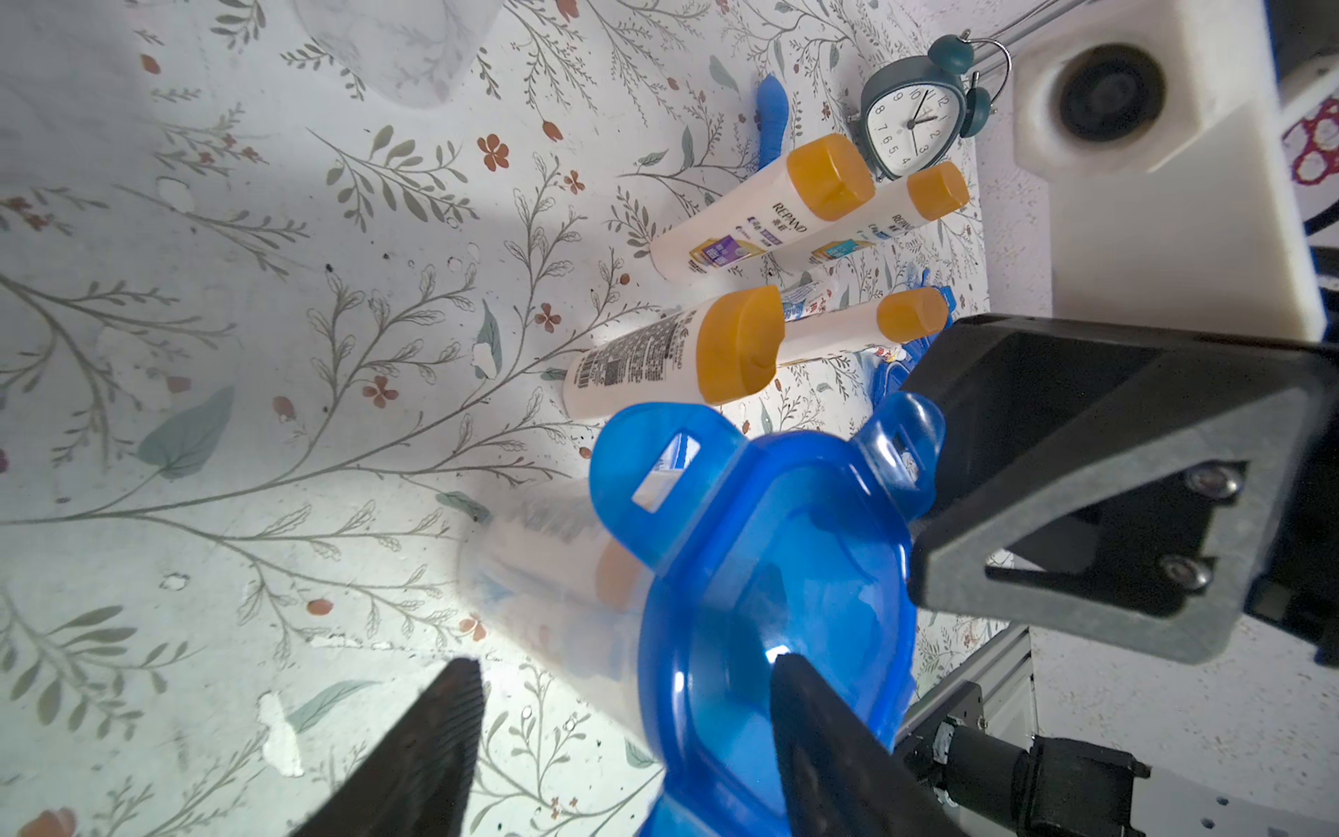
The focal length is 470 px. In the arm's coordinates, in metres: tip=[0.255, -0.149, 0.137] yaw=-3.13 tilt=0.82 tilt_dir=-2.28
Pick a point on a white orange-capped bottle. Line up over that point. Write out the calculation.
White orange-capped bottle: pixel (811, 187)
Where the gripper would land: (637, 679)
Gap right in the image ≈ 0.121 m
Gap up in the image ≈ 0.159 m
Image right, in the arm's axes = (cos(yaw), sin(yaw)) = (cos(-3.13), sin(-3.13)) = (-1.000, -0.012)
Image up, in the arm's axes = (-sin(yaw), cos(yaw)) = (0.012, -1.000)
Move = gap right * image right + gap up * image up = 0.121 * (-1.000, -0.012) + 0.159 * (0.012, -1.000) = (-0.119, -0.160) m
Target = tip + move = (0.255, -0.149) + (-0.119, -0.160) = (0.136, -0.309) m
Length of the move = sqrt((-0.119)^2 + (-0.160)^2) = 0.199 m
Lined up already (within 0.02 m)? 0.199 >= 0.02, so no
